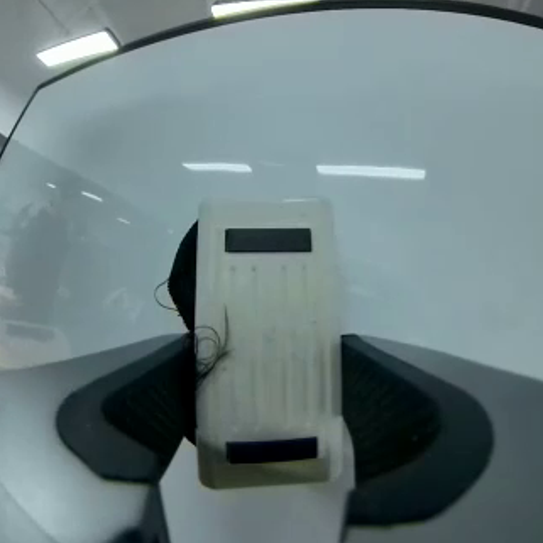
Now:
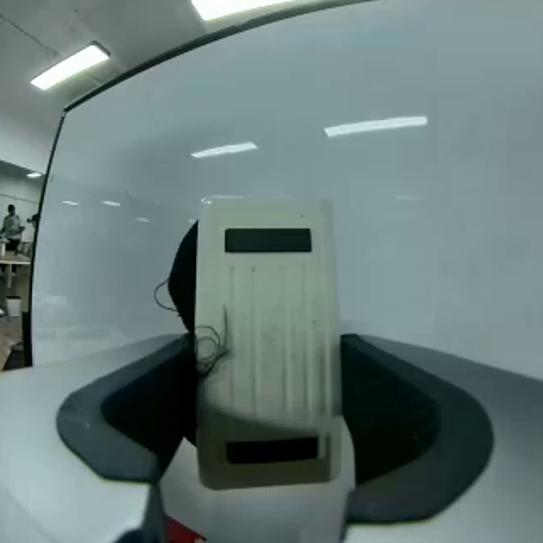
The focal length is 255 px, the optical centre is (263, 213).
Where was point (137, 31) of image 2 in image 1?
[154, 28]
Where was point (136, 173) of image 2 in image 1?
[68, 178]
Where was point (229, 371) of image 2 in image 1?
moved
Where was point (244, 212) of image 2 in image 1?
moved
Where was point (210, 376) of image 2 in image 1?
on the gripper
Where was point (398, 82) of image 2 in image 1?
[457, 117]
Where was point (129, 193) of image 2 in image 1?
[55, 203]
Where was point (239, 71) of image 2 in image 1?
[223, 66]
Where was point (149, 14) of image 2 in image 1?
[169, 14]
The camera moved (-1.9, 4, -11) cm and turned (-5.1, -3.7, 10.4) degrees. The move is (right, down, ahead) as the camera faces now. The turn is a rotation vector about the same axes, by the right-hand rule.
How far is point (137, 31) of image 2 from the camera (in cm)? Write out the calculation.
Match in image 1: (154, 28)
Lens distortion: too large to triangulate
Depth ≈ 252.4 cm
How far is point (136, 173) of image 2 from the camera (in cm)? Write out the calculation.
Match in image 1: (68, 178)
Lens distortion: too large to triangulate
Depth ≈ 38.8 cm
